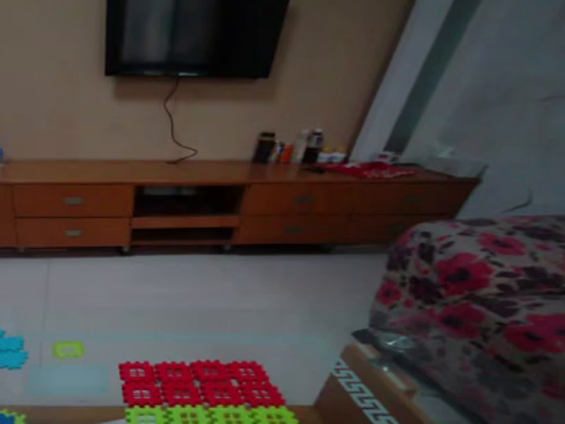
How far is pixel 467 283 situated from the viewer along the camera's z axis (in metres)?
1.202

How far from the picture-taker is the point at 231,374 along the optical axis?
0.601 metres

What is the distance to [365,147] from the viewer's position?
265.5 centimetres

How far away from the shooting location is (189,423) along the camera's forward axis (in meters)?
0.473

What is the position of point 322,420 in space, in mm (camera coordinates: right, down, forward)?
(110, 599, 938)

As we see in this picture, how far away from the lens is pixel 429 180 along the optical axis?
7.708ft

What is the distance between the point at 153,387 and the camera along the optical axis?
1.726ft

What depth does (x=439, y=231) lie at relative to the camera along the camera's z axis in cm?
132.1

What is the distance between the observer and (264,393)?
57.5cm

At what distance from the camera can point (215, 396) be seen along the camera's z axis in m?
0.541

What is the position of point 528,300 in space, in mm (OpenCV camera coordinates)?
(494, 269, 1151)
